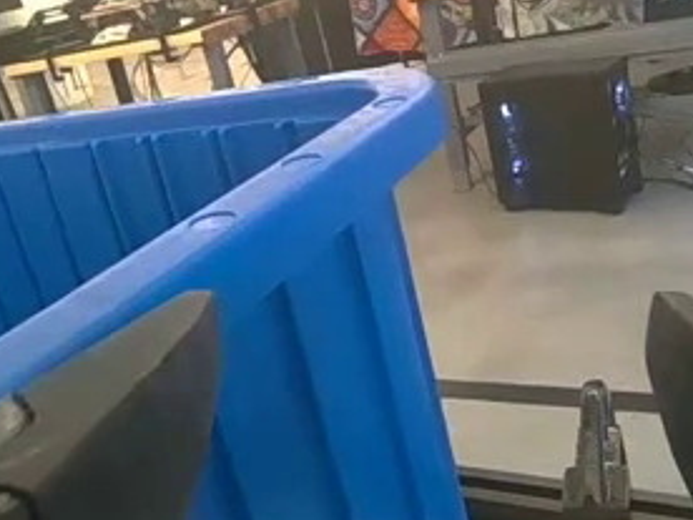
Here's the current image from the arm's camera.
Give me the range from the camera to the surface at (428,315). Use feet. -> 7.9
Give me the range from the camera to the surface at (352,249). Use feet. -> 0.6
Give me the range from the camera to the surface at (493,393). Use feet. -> 6.5
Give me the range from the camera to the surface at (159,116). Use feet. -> 1.0
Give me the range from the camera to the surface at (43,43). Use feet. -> 11.9
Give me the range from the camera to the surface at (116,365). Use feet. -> 0.3
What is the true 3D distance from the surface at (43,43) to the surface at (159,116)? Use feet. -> 12.1
